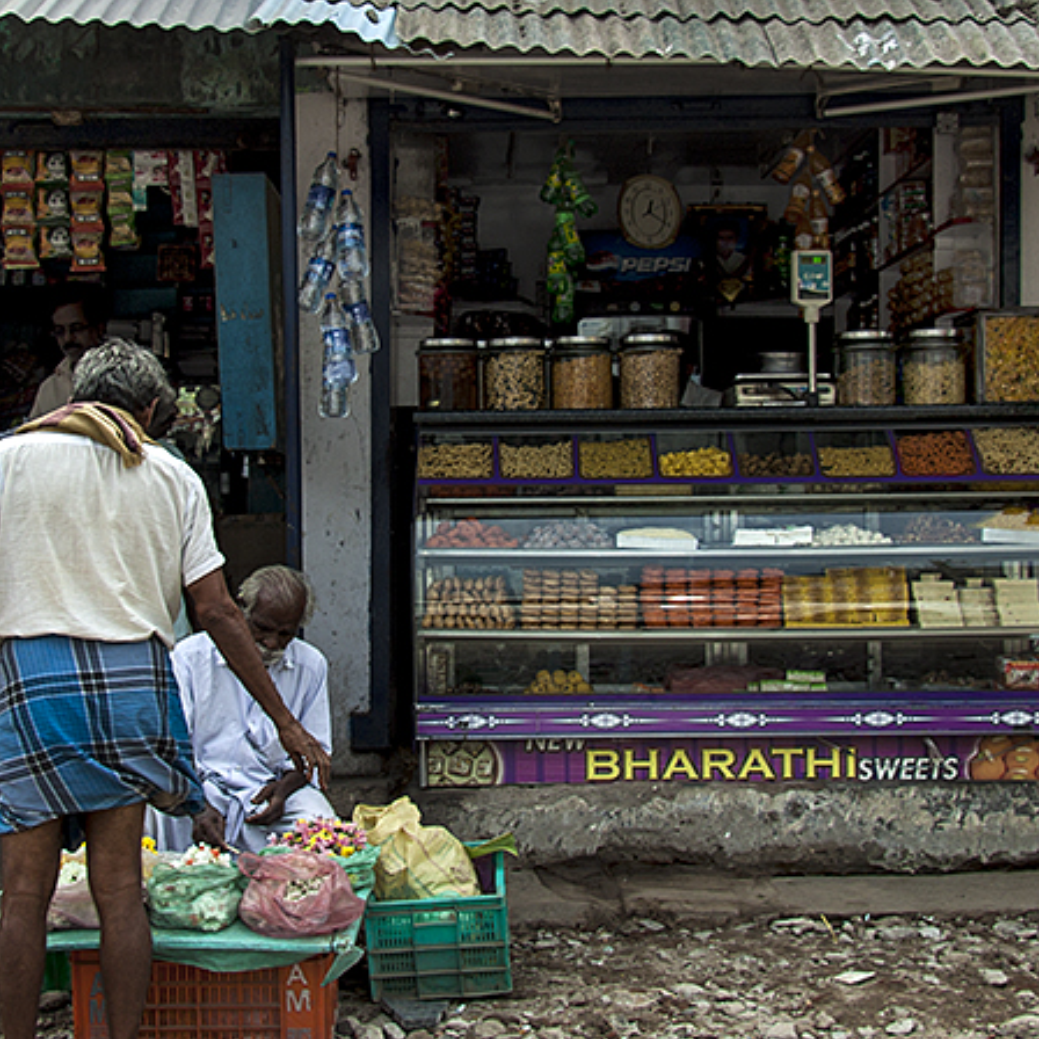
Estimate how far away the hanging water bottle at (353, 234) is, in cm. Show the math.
Edges: (346, 188), (353, 280)
True span ≈ 36.2 cm
Span in pixels = √((353 - 346)² + (280 - 188)²) = 92 px
Focal length ≈ 1290 px
Distance = focal length · true span / span in pixels = 1290 · 36.2 / 92 = 507.6 cm
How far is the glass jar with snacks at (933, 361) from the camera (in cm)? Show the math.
Edges: (933, 327), (933, 404)
True span ≈ 32.7 cm
Span in pixels = 404 - 327 = 77 px
Distance = focal length · true span / span in pixels = 1290 · 32.7 / 77 = 547.8 cm
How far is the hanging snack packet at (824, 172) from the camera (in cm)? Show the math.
Edges: (809, 147), (841, 202)
True span ≈ 29.7 cm
Span in pixels = √((841 - 809)² + (202 - 147)²) = 64 px
Distance = focal length · true span / span in pixels = 1290 · 29.7 / 64 = 598.6 cm
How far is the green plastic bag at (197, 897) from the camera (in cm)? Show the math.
Edges: (147, 889), (243, 889)
True span ≈ 25.4 cm
Span in pixels = 243 - 147 = 96 px
Distance = focal length · true span / span in pixels = 1290 · 25.4 / 96 = 341.3 cm
